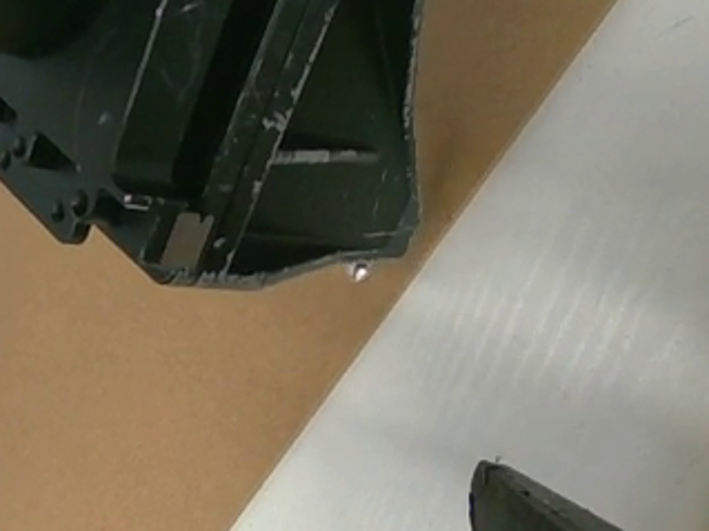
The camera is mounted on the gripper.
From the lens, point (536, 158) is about twenty-two centimetres away.
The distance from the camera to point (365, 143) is nineteen centimetres.
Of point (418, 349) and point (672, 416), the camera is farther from point (418, 349).
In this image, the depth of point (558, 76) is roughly twenty-two centimetres.
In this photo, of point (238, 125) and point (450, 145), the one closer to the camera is point (238, 125).
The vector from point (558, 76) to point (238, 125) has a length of eleven centimetres.
